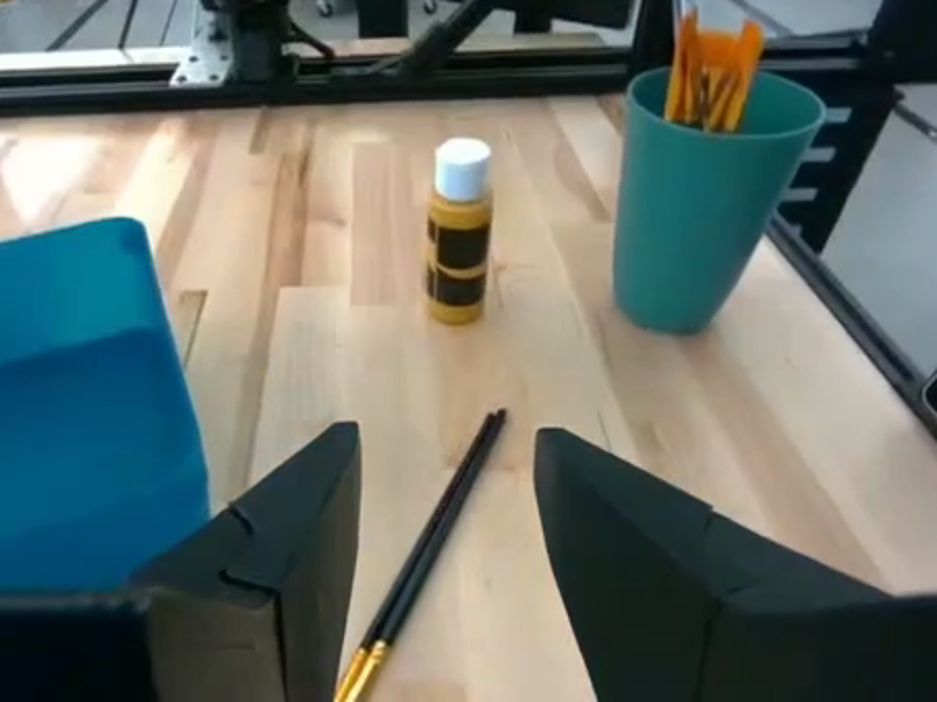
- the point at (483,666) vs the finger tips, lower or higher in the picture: lower
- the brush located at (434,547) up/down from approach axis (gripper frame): 12cm down
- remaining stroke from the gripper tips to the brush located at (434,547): 13cm
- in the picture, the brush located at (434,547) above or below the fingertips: below
